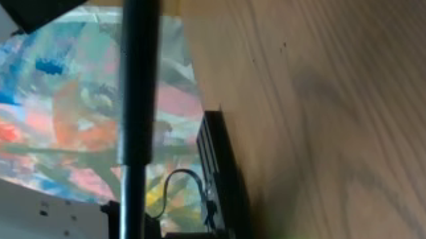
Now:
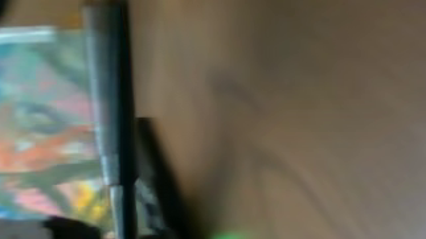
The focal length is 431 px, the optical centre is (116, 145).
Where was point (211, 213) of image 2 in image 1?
[279, 219]
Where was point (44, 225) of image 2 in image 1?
[101, 209]
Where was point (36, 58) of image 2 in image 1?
[107, 39]
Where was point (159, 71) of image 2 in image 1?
[237, 64]
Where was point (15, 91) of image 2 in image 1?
[82, 71]
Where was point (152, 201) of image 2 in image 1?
[214, 199]
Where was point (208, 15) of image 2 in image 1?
[303, 8]
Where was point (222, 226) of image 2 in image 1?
[290, 235]
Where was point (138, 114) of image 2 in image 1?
[207, 106]
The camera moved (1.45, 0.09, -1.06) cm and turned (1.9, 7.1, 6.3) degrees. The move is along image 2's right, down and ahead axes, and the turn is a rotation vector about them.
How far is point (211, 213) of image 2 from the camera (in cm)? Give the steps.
Match in image 1: (279, 219)
Lens distortion: small
With the camera's turn undone = (279, 219) rotated by (-1.9, -7.1, -6.3) degrees = (229, 216)
Disparity in x = 229 - 211 = 18 px
Pixels from centre = 229 - 116 = 113 px
Depth = (focal length × move right - pixels from centre × move ahead) / disparity = (431 × 1.45 - 113 × (-1.06)) / 18 = (624.95 - (-119.78)) / 18 = 744.73 / 18 = 41.4 cm
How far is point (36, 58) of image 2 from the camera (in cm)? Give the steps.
Match in image 1: (107, 39)
Lens distortion: small
With the camera's turn undone = (107, 39) rotated by (-1.9, -7.1, -6.3) degrees = (43, 57)
Disparity in x = 43 - 36 = 7 px, too small to triangulate
Estimated depth ≈ 92.7 cm
